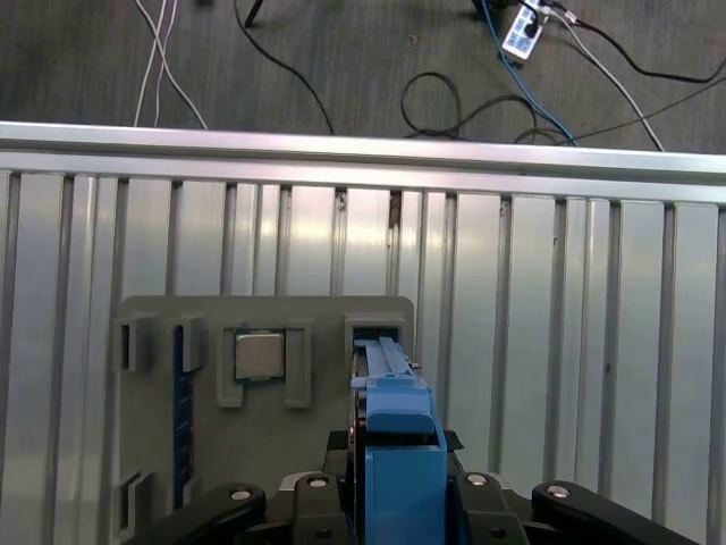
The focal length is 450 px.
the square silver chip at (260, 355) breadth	0.032 metres
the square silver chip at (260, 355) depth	0.305 metres
